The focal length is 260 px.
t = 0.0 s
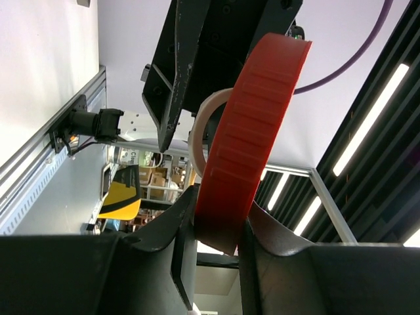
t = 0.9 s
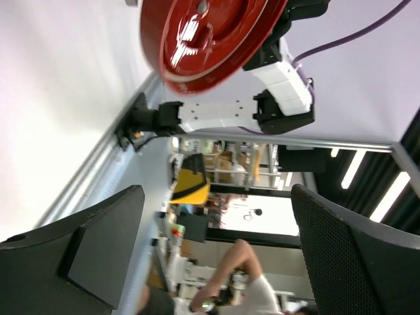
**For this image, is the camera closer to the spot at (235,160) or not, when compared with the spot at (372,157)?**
nope

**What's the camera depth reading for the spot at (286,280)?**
169.9 inches

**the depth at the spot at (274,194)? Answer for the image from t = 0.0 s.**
159.7 inches

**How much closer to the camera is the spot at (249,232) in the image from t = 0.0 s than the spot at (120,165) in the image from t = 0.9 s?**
22.0 inches

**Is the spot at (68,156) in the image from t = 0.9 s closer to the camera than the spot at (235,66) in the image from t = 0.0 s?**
nope

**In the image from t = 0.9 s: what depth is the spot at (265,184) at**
199.6 inches

